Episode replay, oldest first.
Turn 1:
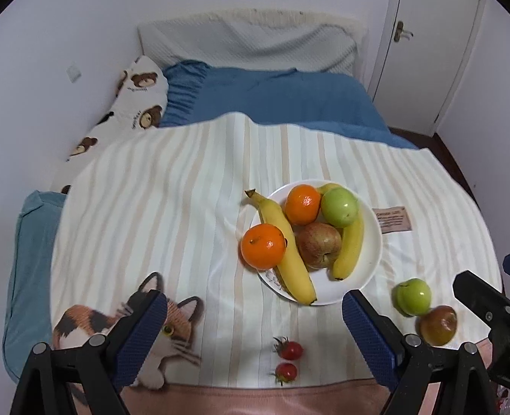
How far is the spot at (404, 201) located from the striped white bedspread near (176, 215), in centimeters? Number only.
38.1
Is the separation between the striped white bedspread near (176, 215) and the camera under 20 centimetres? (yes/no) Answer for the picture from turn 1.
no
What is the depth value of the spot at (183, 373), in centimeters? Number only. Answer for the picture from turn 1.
22.0
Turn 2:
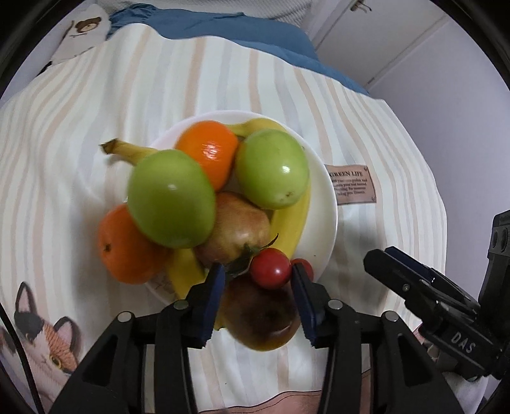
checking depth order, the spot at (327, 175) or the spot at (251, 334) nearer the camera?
spot at (251, 334)
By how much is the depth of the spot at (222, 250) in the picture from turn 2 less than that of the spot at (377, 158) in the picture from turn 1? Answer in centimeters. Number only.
30.2
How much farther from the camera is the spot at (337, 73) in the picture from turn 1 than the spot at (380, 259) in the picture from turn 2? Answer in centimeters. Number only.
119.2
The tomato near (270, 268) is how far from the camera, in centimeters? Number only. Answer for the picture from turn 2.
10.5
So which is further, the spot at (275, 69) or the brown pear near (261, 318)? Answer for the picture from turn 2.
spot at (275, 69)
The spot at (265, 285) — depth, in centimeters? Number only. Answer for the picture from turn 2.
11.0
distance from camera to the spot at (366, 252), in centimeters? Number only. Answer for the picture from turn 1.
31.4
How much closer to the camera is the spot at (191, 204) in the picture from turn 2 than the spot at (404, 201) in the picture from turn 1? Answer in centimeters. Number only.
25.4
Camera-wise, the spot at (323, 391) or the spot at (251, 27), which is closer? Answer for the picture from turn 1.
spot at (323, 391)
